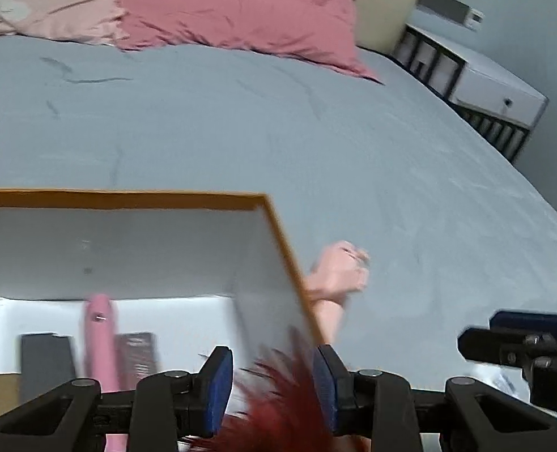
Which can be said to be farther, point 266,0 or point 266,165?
point 266,0

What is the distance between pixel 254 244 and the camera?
1.051 ft

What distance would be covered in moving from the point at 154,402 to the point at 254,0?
113.1cm

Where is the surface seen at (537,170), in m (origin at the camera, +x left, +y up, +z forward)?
(-1.010, 0.234, 1.432)

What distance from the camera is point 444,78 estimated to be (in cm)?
123.8

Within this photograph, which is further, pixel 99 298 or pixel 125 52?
pixel 125 52

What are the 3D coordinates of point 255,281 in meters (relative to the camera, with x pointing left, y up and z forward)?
(0.017, -0.042, 0.316)

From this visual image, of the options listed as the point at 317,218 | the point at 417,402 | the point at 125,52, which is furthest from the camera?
the point at 125,52

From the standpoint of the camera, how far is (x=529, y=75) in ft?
4.754

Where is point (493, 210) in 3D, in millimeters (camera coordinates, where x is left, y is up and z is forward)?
(-369, 30, 666)

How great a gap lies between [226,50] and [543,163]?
1250 millimetres

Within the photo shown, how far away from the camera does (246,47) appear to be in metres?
0.976

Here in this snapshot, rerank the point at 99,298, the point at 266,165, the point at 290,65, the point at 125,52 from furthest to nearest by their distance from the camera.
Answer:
the point at 290,65, the point at 125,52, the point at 266,165, the point at 99,298

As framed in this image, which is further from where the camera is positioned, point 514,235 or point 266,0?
point 266,0

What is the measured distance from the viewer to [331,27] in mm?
1078

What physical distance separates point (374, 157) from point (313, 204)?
211 millimetres

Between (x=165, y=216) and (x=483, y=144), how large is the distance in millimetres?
896

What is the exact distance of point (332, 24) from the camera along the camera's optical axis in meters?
1.085

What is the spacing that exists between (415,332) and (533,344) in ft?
0.857

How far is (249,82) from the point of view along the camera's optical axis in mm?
802

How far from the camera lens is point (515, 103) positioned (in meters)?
1.267

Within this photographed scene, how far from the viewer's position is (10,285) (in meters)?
0.285

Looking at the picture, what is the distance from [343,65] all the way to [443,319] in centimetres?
79.9
